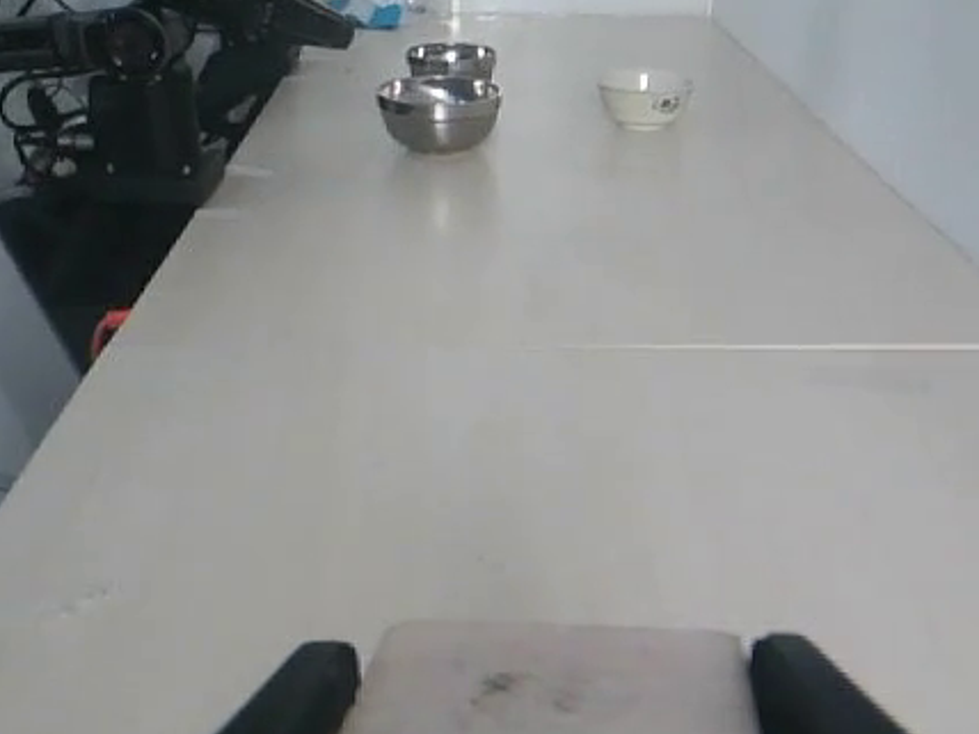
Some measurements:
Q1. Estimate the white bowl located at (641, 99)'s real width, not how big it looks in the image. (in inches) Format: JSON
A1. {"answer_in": 3.7}

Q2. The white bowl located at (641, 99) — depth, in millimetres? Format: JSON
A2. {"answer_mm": 1310}

